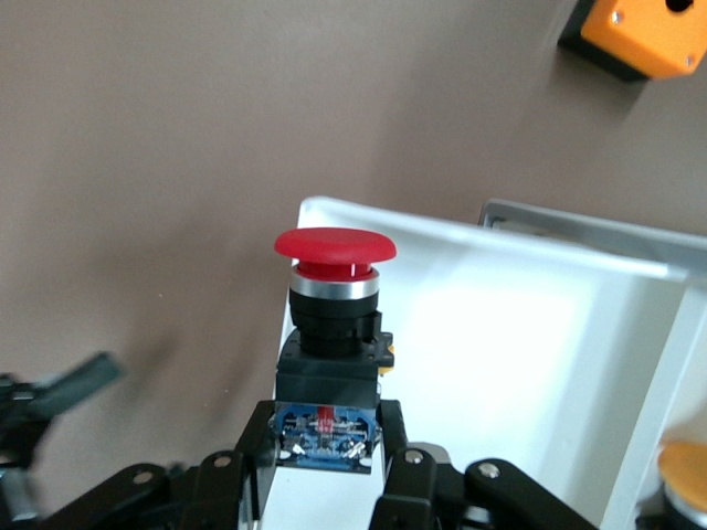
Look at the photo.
Seen from the camera, of point [203, 462] and point [381, 497] the further one is point [203, 462].
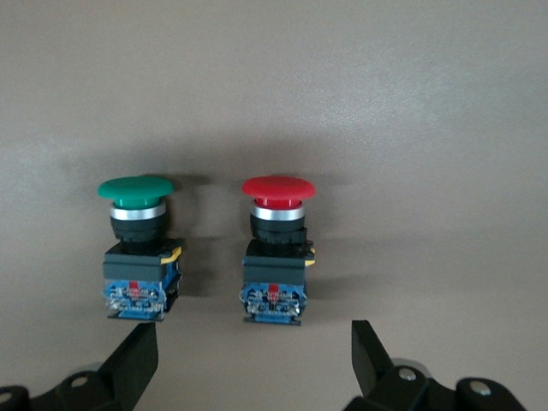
Seen from the camera, of point [31, 347] and point [395, 33] the further one is point [31, 347].
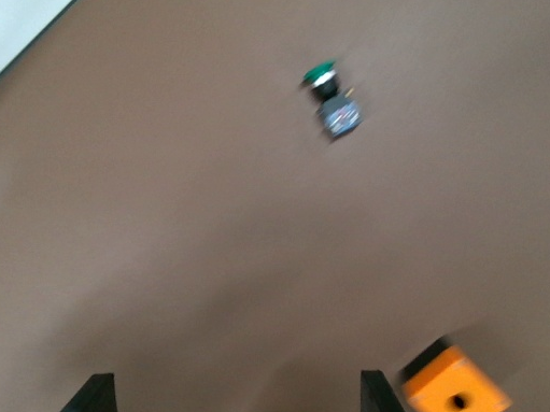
Seen from the camera, of point [490, 18] and point [154, 375] the further one is point [154, 375].
